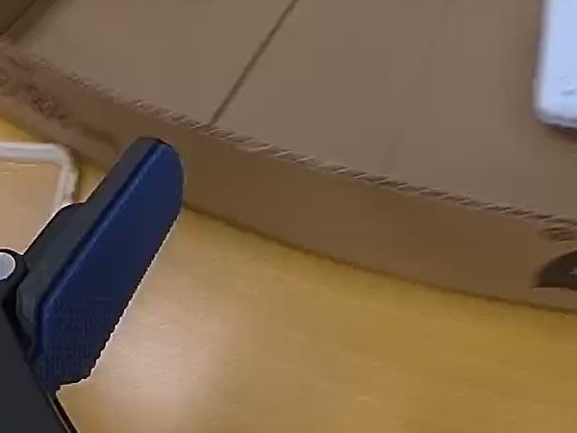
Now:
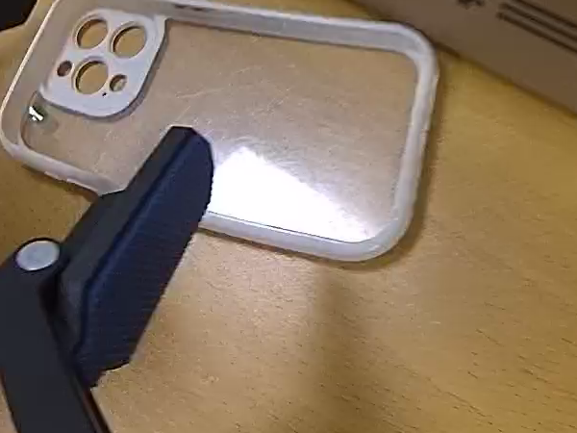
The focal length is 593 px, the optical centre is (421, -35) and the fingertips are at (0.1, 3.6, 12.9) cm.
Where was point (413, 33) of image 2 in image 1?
[61, 149]
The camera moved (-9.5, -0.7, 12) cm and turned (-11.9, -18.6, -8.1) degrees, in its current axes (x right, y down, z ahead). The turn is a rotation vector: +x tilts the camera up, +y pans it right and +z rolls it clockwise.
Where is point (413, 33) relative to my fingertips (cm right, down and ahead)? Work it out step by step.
Match in image 1: (61, 149)
Lens distortion: too large to triangulate
Estimated depth ≈ 18.3 cm
Right of the camera = (x − centre x) × depth / focal length = (413 − 421) × 18.3 / 593 = -0.2 cm
Down from the camera = (y − centre y) × depth / focal length = (33 − (-35)) × 18.3 / 593 = 2.1 cm
Offset = (right, down, depth) − fingertips = (-0.2, 2.1, 18.3) − (0.1, 3.6, 12.9) = (-0.3, -1.5, 5.4) cm
Is that point where the fingertips would close? no
